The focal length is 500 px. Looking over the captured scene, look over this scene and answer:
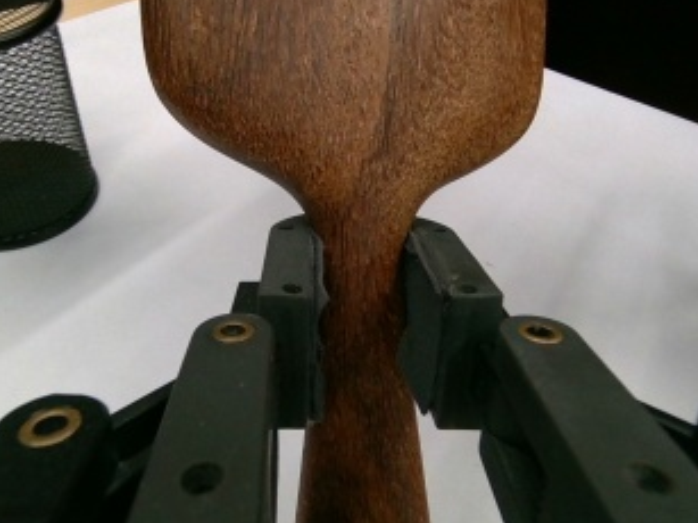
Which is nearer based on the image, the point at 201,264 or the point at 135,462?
the point at 135,462

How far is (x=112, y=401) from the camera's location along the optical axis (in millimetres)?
187

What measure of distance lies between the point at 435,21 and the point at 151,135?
0.858 ft

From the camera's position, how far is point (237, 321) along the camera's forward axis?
0.07m

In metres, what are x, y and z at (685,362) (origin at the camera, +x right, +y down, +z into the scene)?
(0.165, 0.050, 0.250)

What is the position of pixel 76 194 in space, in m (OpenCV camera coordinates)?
(-0.137, -0.034, 0.240)

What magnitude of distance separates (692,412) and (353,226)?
0.22 meters

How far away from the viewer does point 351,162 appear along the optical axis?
85 millimetres

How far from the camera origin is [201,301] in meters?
0.23

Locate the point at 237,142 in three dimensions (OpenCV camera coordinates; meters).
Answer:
(-0.019, -0.021, 0.084)

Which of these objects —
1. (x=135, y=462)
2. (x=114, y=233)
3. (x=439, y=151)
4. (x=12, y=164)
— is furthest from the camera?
(x=114, y=233)

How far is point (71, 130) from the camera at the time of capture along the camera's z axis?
8.83 inches

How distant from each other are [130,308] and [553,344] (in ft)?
0.64

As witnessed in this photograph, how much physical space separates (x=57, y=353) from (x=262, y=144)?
0.17 m

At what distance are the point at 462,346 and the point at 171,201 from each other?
227 millimetres

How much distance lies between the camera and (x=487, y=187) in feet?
1.06

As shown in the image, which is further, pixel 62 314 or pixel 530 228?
pixel 530 228

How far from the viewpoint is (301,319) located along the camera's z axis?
74 mm

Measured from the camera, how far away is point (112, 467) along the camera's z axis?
60mm

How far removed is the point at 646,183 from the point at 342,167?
344 mm

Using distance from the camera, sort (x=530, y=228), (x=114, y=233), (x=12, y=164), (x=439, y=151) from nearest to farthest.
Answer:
(x=439, y=151), (x=12, y=164), (x=114, y=233), (x=530, y=228)

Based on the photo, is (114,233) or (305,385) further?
(114,233)

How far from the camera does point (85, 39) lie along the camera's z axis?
36.7 cm
